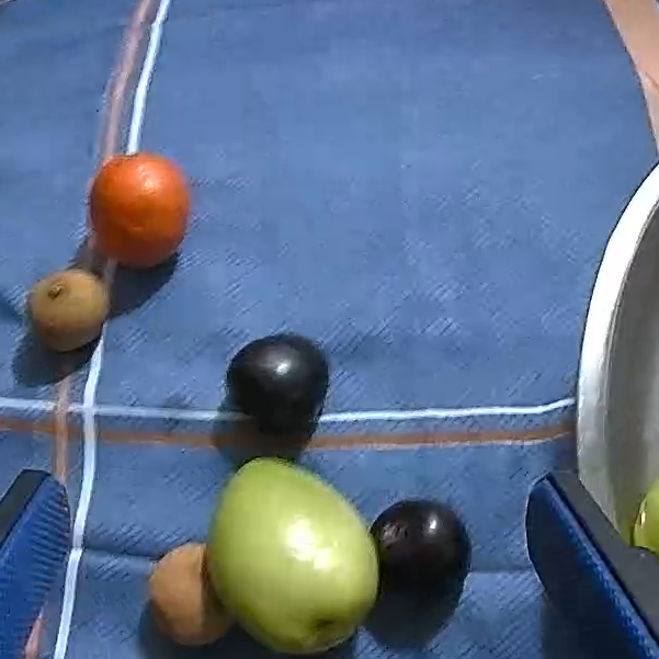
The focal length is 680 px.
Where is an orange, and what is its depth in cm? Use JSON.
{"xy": [140, 202], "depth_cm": 19.8}
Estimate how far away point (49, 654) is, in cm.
16.6
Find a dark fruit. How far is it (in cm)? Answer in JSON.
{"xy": [274, 379], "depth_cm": 17.7}
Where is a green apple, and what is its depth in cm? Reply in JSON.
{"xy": [286, 548], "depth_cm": 14.0}
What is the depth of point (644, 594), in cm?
7.8
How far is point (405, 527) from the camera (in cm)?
15.4
